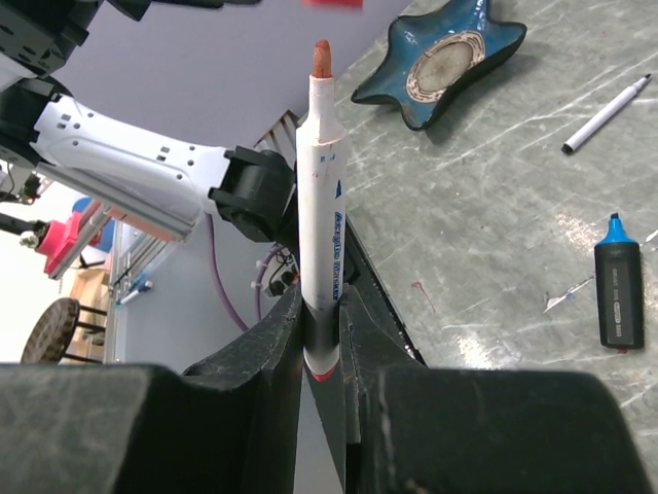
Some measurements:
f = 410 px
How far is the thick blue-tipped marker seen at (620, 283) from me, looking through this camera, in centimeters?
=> It's roughly 27.7 cm from the lens.
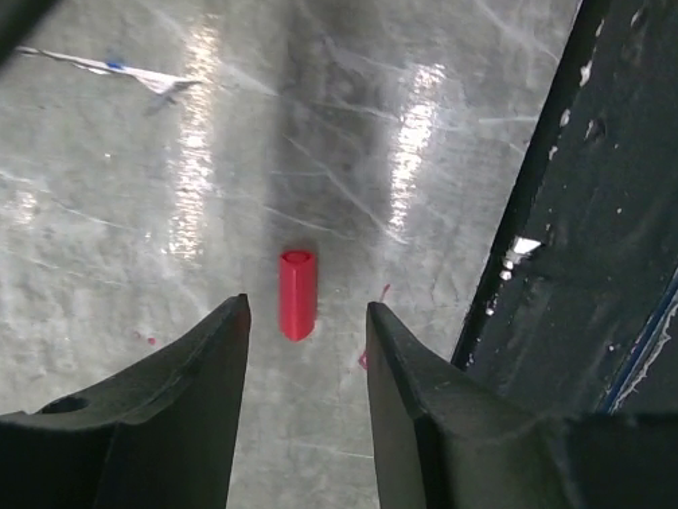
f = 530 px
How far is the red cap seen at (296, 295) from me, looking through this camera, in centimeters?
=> It's roughly 18.2 cm from the lens.
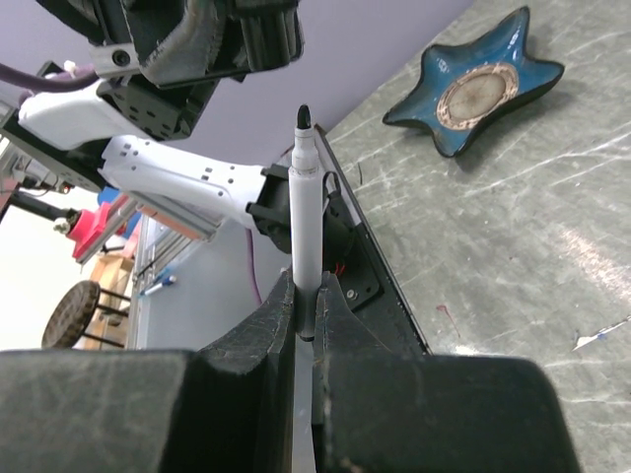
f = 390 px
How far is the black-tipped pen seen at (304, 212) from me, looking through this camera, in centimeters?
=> It's roughly 11.0 cm from the lens.
